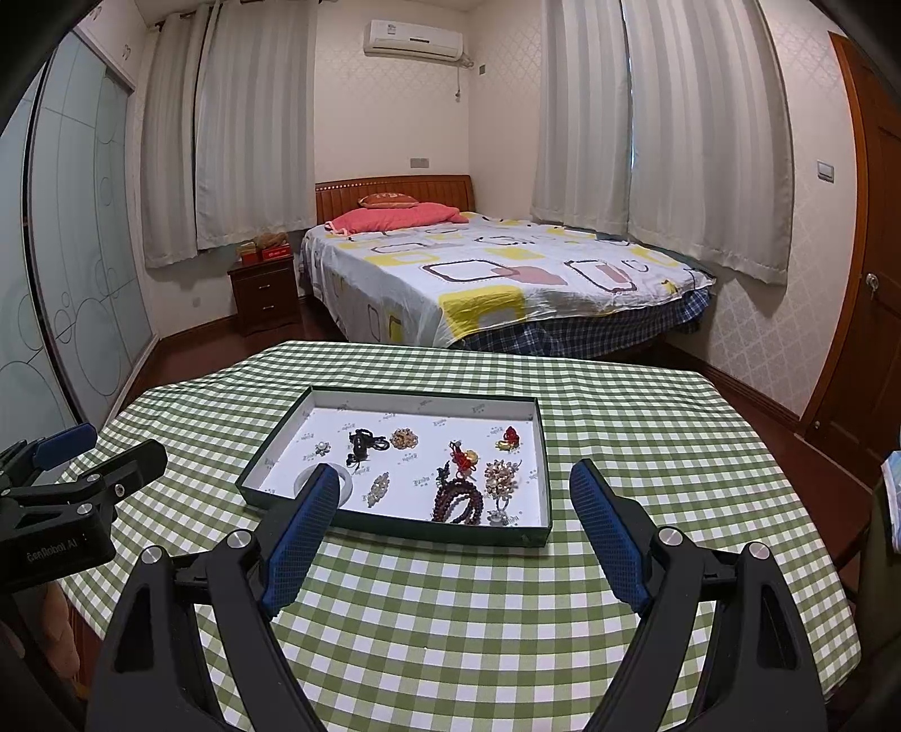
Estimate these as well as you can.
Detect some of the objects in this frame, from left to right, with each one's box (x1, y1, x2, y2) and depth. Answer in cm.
- bed: [63, 342, 860, 732], 21.8 cm
- wooden nightstand: [228, 257, 301, 335], 198.9 cm
- green shallow box: [236, 387, 552, 547], 35.3 cm
- white bangle: [293, 463, 353, 507], 35.1 cm
- bed: [302, 176, 714, 359], 80.7 cm
- red pillow: [326, 203, 469, 235], 203.1 cm
- black cord jewelry: [346, 429, 390, 468], 42.9 cm
- red pillow: [358, 193, 419, 209], 211.9 cm
- silver brooch: [364, 472, 390, 508], 35.7 cm
- red pendant: [451, 443, 473, 474], 39.2 cm

